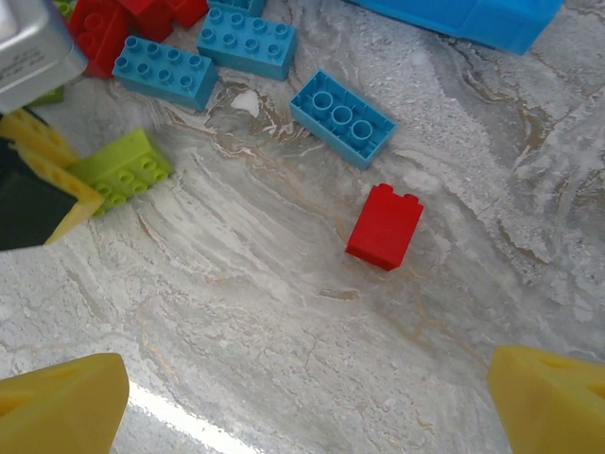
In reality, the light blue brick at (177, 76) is 3 cm wide.
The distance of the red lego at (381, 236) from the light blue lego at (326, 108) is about 9 cm.
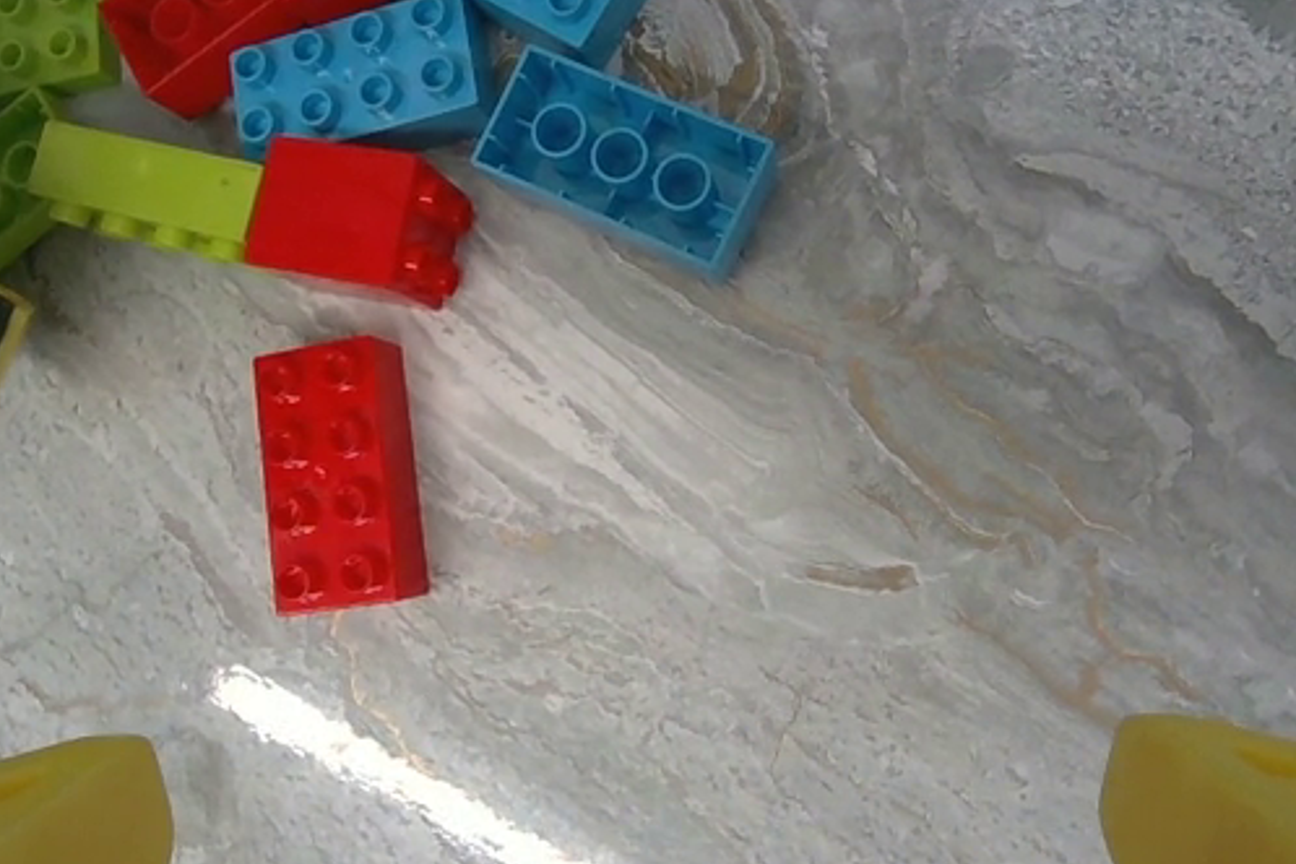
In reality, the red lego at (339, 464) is 4 cm wide.
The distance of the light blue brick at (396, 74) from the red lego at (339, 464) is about 10 cm.
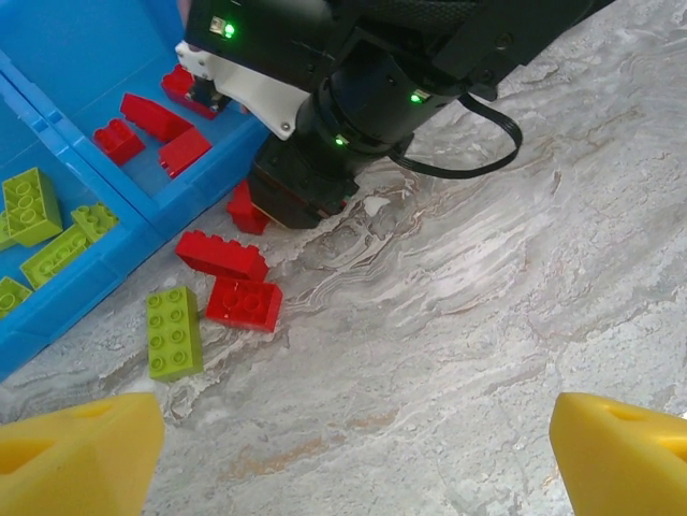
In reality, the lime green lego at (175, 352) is 3 cm wide.
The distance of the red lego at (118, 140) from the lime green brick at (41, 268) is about 13 cm.
